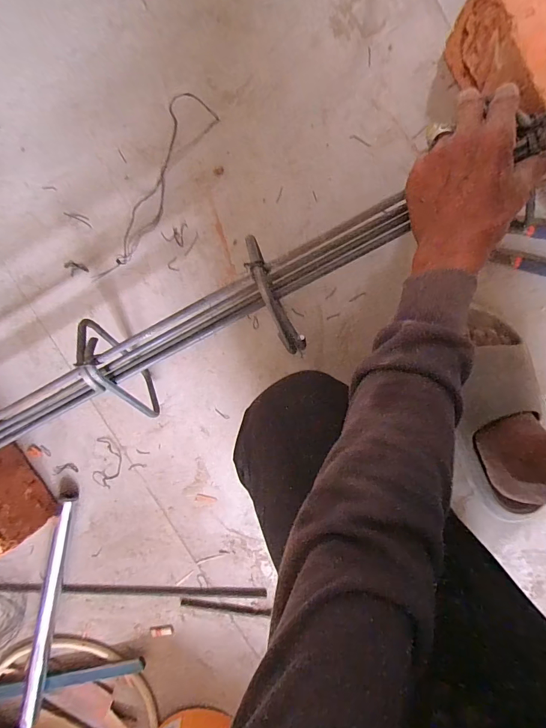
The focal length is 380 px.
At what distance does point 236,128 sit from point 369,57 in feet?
0.554

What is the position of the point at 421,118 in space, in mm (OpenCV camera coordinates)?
(171, -282, 444)

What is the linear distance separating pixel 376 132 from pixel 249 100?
154 millimetres

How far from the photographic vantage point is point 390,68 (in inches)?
17.38

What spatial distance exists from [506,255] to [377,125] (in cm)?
21.6

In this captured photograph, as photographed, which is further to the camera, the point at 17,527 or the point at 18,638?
the point at 18,638

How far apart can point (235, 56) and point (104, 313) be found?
343 mm

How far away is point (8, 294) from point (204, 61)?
1.231ft

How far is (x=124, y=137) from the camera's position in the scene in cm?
46.4

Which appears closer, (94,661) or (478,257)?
(478,257)

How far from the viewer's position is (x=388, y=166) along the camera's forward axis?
0.453m

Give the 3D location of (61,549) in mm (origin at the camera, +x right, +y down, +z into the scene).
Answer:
(-302, 265, 527)

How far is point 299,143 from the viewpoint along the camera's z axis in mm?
457

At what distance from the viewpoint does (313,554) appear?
0.743 ft

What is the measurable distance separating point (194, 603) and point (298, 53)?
0.727 metres

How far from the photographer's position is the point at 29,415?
1.338ft

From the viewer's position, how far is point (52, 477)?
53.1 centimetres

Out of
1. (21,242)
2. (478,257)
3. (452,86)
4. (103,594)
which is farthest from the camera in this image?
(103,594)

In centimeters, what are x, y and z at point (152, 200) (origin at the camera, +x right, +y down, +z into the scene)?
(-14.9, -20.1, 46.9)

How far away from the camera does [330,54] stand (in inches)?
17.36

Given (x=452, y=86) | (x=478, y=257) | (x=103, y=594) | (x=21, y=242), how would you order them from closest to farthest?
(x=478, y=257) → (x=452, y=86) → (x=21, y=242) → (x=103, y=594)

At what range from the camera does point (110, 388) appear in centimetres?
39.7
